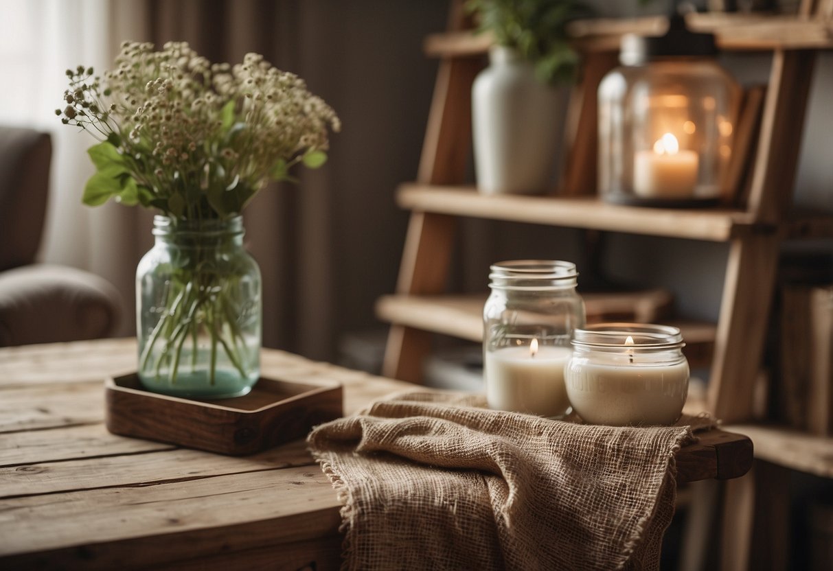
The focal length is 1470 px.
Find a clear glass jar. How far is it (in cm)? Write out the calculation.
Pixel: (199, 310)
Endpoints: (196, 221), (200, 397)
Size in the image = √((200 - 196)² + (397 - 221)²) = 176 px
Physical size ≈ 16.4 cm
Depth = focal length × physical size / size in the image = 1470 × 16.4 / 176 = 137.0 cm
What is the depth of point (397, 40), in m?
3.039
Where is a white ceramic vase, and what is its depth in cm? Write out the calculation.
Pixel: (515, 125)
Endpoints: (508, 47), (520, 192)
Size in the image = √((520 - 508)² + (192 - 47)²) = 145 px
Physical size ≈ 22.5 cm
Depth = focal length × physical size / size in the image = 1470 × 22.5 / 145 = 228.1 cm
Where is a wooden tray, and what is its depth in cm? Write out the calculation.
Pixel: (222, 414)
Endpoints: (105, 416), (341, 413)
Size in the image = √((341 - 105)² + (416 - 413)²) = 236 px
Physical size ≈ 21.6 cm
Depth = focal length × physical size / size in the image = 1470 × 21.6 / 236 = 134.5 cm
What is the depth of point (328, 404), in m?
1.380
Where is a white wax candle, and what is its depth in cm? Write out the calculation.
Pixel: (627, 391)
Endpoints: (567, 388), (687, 393)
Size in the image = √((687 - 567)² + (393 - 388)²) = 120 px
Physical size ≈ 10.2 cm
Depth = focal length × physical size / size in the image = 1470 × 10.2 / 120 = 124.9 cm
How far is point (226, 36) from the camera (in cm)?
279.1
